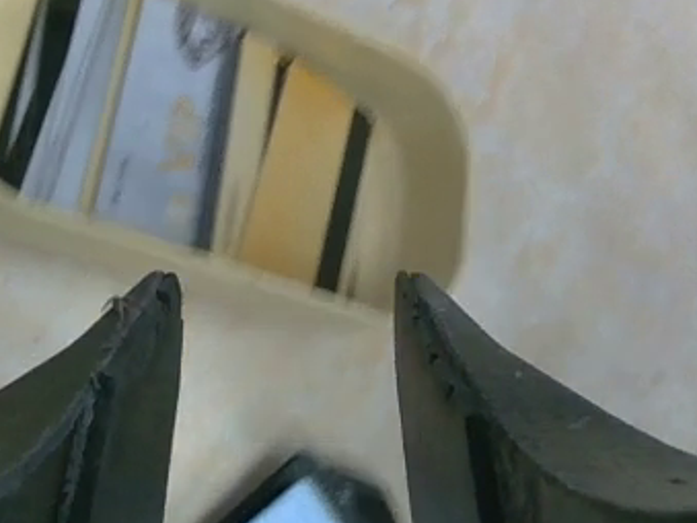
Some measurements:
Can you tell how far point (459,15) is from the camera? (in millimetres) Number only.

410

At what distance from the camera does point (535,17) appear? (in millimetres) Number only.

442

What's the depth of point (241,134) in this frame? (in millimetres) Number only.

303

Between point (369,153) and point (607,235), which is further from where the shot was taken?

point (607,235)

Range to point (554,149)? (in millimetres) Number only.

429

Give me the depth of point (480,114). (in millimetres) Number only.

405

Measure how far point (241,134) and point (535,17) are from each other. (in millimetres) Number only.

205

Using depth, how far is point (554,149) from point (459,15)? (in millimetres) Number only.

78

